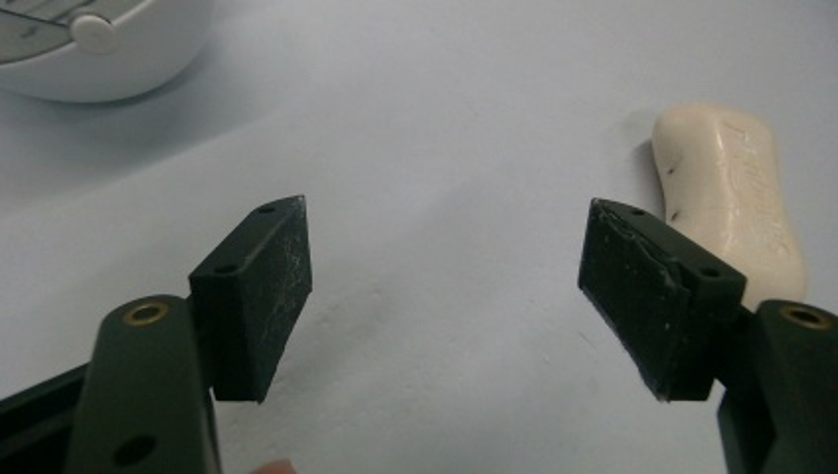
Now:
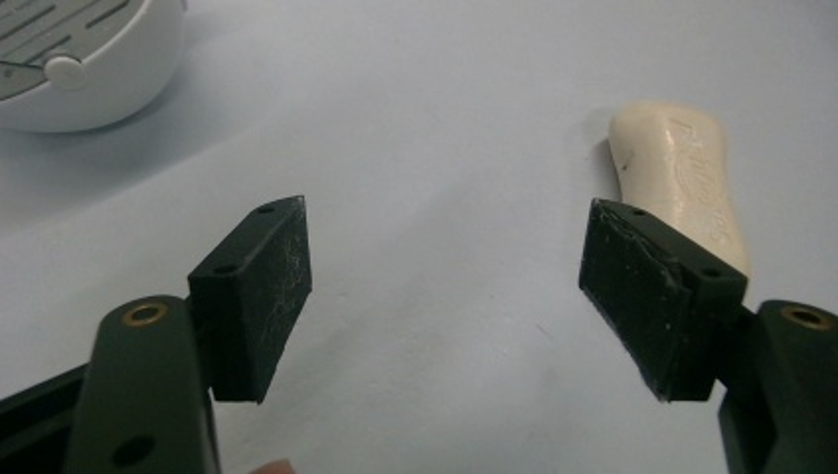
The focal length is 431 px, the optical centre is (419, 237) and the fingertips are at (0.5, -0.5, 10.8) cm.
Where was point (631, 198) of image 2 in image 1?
[677, 203]
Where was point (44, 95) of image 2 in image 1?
[67, 58]
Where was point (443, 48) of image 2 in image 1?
[481, 40]
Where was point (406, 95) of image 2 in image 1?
[441, 86]
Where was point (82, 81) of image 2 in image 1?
[109, 45]
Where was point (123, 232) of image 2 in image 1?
[137, 214]
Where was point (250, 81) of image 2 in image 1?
[279, 62]
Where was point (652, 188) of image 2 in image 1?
[702, 193]
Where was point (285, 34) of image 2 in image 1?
[319, 15]
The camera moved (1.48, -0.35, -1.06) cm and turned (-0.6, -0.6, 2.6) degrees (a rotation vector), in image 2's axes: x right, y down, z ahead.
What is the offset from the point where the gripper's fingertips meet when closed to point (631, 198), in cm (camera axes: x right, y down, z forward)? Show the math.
In image 1: (677, 203)
Lens distortion: small
Without the rotation = (677, 203) rotated by (0.6, 0.6, -2.6) degrees = (682, 186)
Parallax in x = 682 - 631 = 51 px
Pixels from centre = 682 - 419 = 263 px
Depth = (focal length · move right - pixels from centre · move ahead) / parallax = (431 · 1.48 - 263 · (-1.06)) / 51 = (637.88 - (-278.78)) / 51 = 916.66 / 51 = 18.0 cm
Right of the camera = (x - centre x) · depth / focal length = (631 - 419) · 18.0 / 431 = 8.9 cm
Down from the camera = (y - centre y) · depth / focal length = (198 - 237) · 18.0 / 431 = -1.6 cm
From the fingertips = (right, down, depth) - fingertips = (8.9, -1.6, 18.0) - (0.5, -0.5, 10.8) = (8.4, -1.1, 7.2) cm
Is that point where the fingertips would close? no
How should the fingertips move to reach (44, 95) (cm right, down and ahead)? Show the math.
In image 1: (67, 58)
Lens distortion: small
Without the rotation = (67, 58) rotated by (0.6, 0.6, -2.6) degrees = (65, 70)
Parallax in y = 70 - 95 = -25 px
Pixels from centre = 70 - 237 = -167 px
Depth = (focal length · move down - pixels from centre · move ahead) / parallax = (431 · (-0.35) - (-167) · (-1.06)) / (-25) = (-150.85 - 177.02) / (-25) = -327.87 / (-25) = 13.1 cm
Right of the camera = (x - centre x) · depth / focal length = (44 - 419) · 13.1 / 431 = -11.4 cm
Down from the camera = (y - centre y) · depth / focal length = (95 - 237) · 13.1 / 431 = -4.3 cm
From the fingertips = (right, down, depth) - fingertips = (-11.4, -4.3, 13.1) - (0.5, -0.5, 10.8) = (-11.9, -3.8, 2.3) cm
Is that point where the fingertips would close? no
